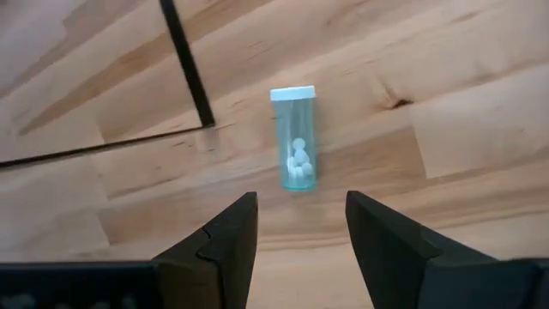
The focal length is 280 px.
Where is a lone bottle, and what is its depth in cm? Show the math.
Location: (293, 139)
Edges: (292, 87), (295, 191)
Span in the image = √((295 - 292)² + (191 - 87)²) = 104 px
True span ≈ 6.6 cm
Depth = focal length · true span / span in the image = 280 · 6.6 / 104 = 17.8 cm
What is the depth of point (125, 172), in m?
0.248
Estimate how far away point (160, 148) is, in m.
0.230
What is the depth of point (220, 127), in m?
0.207
